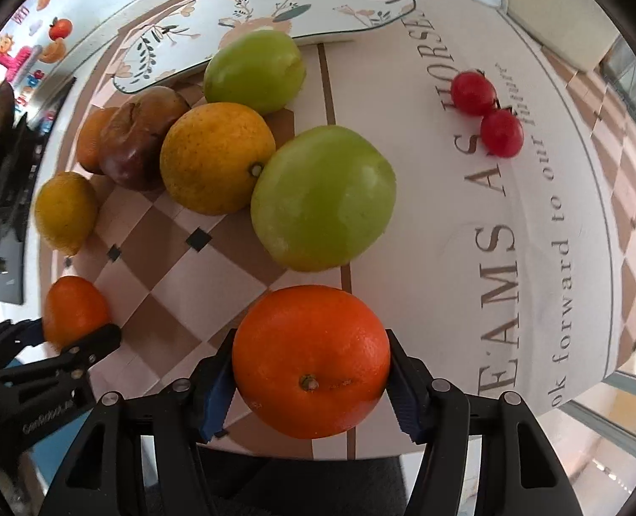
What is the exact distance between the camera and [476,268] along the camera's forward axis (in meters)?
0.119

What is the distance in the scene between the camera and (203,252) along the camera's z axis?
0.459 feet

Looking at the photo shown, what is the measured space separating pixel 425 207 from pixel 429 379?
0.283 feet

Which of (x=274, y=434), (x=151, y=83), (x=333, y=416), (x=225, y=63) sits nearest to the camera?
(x=333, y=416)

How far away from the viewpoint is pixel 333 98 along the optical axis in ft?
0.464

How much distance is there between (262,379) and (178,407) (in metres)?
0.030

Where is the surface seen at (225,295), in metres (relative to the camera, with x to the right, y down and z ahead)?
(-0.051, 0.020, 0.135)

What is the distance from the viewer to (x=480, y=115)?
0.126 metres

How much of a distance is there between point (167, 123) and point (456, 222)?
0.158 m

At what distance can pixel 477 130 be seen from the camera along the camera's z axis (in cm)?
12.7

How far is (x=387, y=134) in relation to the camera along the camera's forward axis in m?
0.134

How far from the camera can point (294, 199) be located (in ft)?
0.268

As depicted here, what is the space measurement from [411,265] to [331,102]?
0.109m

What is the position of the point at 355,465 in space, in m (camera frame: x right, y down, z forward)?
(0.023, 0.120, 0.114)

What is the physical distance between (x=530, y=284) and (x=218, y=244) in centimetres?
18.2

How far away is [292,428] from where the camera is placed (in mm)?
79

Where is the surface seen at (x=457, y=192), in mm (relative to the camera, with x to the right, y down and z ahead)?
(77, -36, 125)

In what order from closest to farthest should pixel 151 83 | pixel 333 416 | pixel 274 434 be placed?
1. pixel 333 416
2. pixel 274 434
3. pixel 151 83

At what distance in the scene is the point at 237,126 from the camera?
9.1 cm

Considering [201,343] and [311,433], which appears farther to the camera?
[201,343]

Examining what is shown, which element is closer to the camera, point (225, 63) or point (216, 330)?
point (225, 63)

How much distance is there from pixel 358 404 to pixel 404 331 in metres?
0.053
